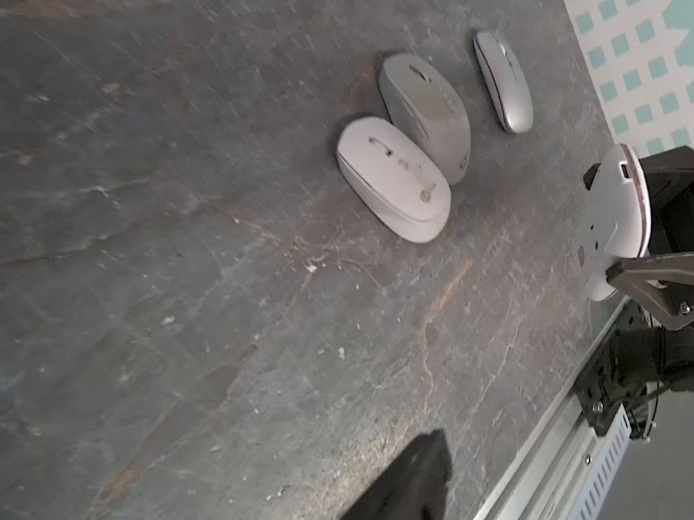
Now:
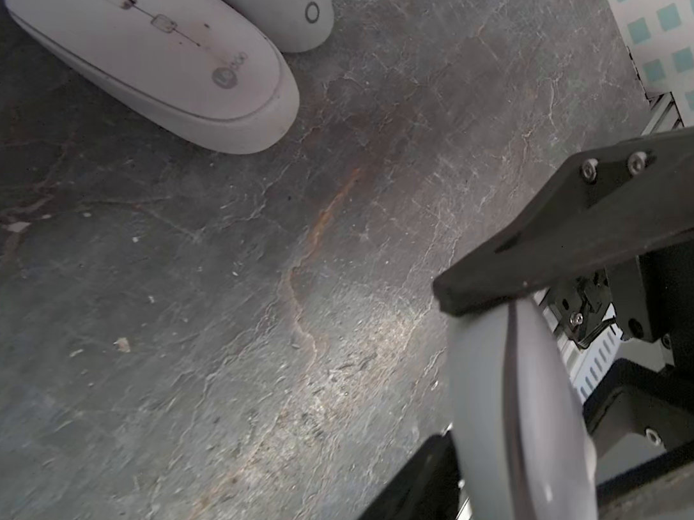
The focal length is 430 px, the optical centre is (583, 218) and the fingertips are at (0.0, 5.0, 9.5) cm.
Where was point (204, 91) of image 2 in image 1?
[415, 202]
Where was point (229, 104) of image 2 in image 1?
[424, 211]
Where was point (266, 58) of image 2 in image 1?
[443, 186]
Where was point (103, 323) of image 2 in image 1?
[335, 336]
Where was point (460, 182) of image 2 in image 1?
[524, 282]
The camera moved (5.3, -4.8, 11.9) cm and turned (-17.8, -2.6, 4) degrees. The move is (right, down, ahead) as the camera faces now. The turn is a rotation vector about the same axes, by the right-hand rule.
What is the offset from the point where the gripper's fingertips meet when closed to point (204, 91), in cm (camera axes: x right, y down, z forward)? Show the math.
In image 1: (415, 202)
Lens distortion: small
With the camera's turn undone = (415, 202) rotated by (17.8, 2.6, -4) degrees = (423, 76)
Shift in x = 423 - 204 = 219 px
Pixels from centre = 423 - 583 = -160 px
Depth = (focal length × move right - pixels from centre × move ahead) / shift = (430 × 5.3 - (-160) × 11.9) / 219 = (2279 - (-1904)) / 219 = 4183 / 219 = 19.1 cm
Right of the camera ≈ -16.9 cm
Down from the camera ≈ -5.3 cm
From the fingertips = (right, down, depth) - fingertips = (-16.9, -5.3, 19.1) - (0.0, 5.0, 9.5) = (-16.9, -10.3, 9.6) cm
Between the fingers? no
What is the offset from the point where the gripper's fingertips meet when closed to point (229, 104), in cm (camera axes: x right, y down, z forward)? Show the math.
In image 1: (424, 211)
Lens distortion: small
With the camera's turn undone = (424, 211) rotated by (17.8, 2.6, -4) degrees = (434, 85)
Shift in x = 434 - 229 = 205 px
Pixels from centre = 434 - 583 = -149 px
Depth = (focal length × move right - pixels from centre × move ahead) / shift = (430 × 5.3 - (-149) × 11.9) / 205 = (2279 - (-1773.1)) / 205 = 4052.1 / 205 = 19.8 cm
Right of the camera ≈ -16.3 cm
Down from the camera ≈ -4.9 cm
From the fingertips = (right, down, depth) - fingertips = (-16.3, -4.9, 19.8) - (0.0, 5.0, 9.5) = (-16.3, -9.9, 10.3) cm
Between the fingers? no
